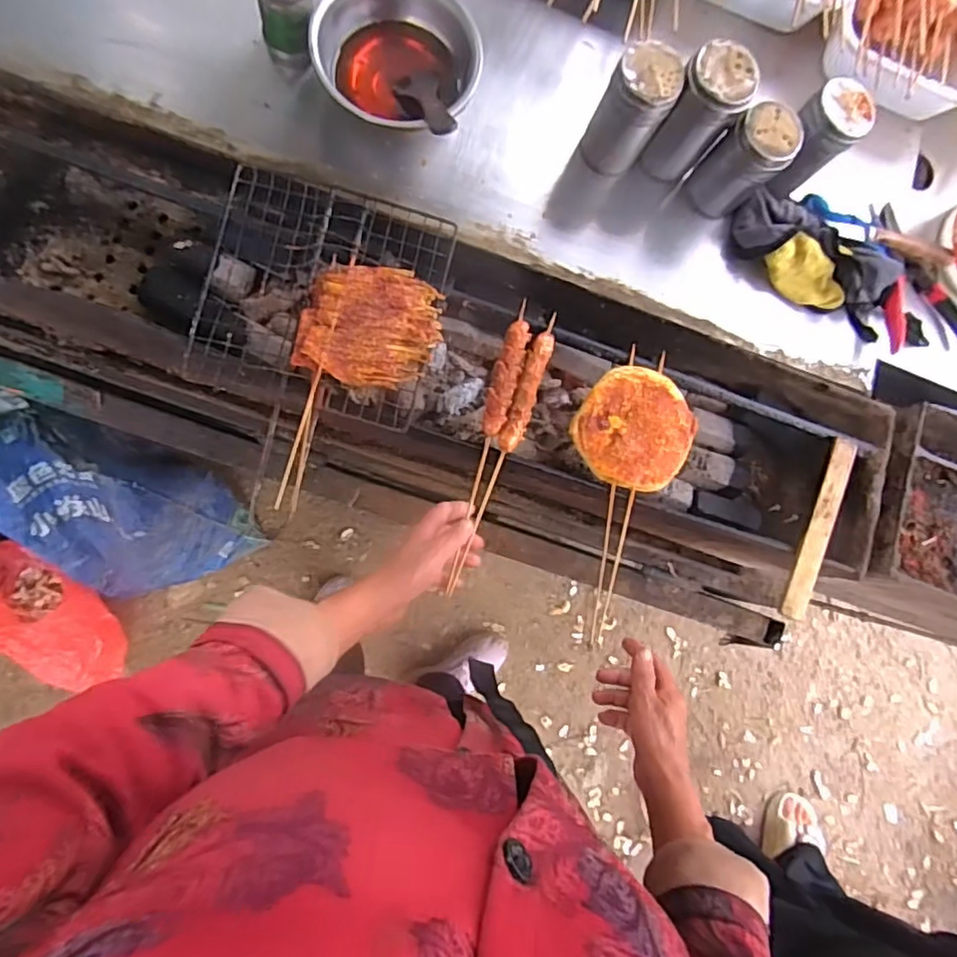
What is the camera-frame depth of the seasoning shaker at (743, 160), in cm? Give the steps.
Edge pixels: (694, 210), (793, 111)
Physical span across the line of sight ≈ 14.8 cm
Span in the image = √((793 − 694)² + (210 − 111)²) = 140 px
Focal length ≈ 600 px
Distance = focal length × physical span / span in the image = 600 × 14.8 / 140 = 63.4 cm
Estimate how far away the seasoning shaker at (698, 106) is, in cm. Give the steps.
Edge pixels: (739, 43), (666, 182)
Physical span across the line of sight ≈ 16.0 cm
Span in the image = √((739 − 666)² + (182 − 43)²) = 157 px
Distance = focal length × physical span / span in the image = 600 × 16.0 / 157 = 61.1 cm
